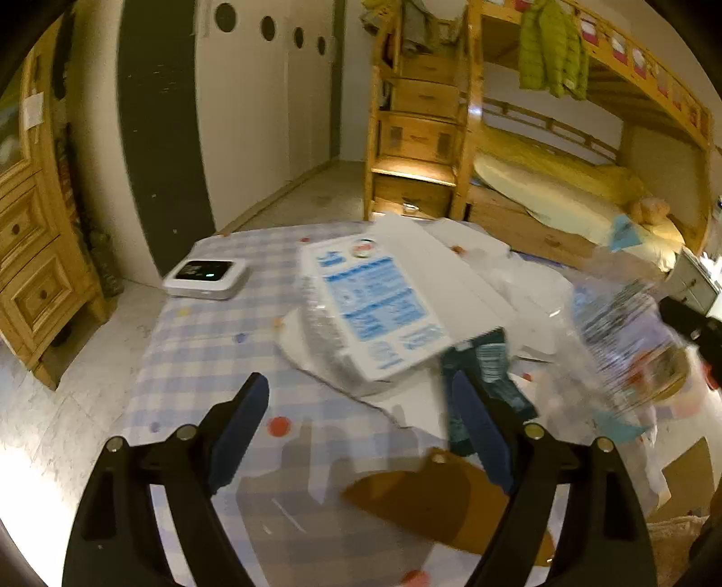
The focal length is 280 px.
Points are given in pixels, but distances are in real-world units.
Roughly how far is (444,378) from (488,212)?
1.21 m

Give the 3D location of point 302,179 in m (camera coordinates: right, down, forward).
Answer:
(-0.426, -0.925, 1.857)

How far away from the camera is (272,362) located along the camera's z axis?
0.20 meters

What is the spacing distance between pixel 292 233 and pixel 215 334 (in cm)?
19.3

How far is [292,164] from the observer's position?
1.67m

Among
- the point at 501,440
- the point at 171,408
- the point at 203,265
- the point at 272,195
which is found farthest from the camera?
the point at 272,195

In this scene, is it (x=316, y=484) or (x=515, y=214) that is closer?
(x=316, y=484)

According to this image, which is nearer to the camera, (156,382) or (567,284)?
(156,382)

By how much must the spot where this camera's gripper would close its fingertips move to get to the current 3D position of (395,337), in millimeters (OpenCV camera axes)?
(21, -15, 38)

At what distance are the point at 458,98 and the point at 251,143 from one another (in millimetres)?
1335

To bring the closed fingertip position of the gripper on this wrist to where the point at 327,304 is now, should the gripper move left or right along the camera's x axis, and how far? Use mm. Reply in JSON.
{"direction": "left", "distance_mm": 20}

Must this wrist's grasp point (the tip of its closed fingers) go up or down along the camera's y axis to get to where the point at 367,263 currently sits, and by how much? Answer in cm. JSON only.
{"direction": "up", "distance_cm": 6.5}

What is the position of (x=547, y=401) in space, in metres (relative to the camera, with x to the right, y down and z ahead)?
(0.150, 0.077, 0.176)

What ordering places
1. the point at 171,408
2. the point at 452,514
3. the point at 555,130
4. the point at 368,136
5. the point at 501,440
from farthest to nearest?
the point at 555,130
the point at 368,136
the point at 171,408
the point at 452,514
the point at 501,440

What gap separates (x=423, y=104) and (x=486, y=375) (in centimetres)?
192.8

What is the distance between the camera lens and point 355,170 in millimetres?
2173

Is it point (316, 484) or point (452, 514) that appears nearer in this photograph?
point (452, 514)

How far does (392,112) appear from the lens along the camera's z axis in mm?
1273

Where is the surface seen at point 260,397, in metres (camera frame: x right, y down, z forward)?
(-0.039, 0.036, 0.100)

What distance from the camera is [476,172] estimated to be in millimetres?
1064

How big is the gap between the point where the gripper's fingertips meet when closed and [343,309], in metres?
0.06

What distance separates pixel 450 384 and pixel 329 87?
245.6cm

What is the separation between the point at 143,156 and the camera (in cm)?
61.5

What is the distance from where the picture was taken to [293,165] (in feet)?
5.57

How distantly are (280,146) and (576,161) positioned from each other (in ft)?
8.29

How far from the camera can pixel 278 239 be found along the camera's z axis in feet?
1.15

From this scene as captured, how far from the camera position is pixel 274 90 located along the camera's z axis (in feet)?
3.83
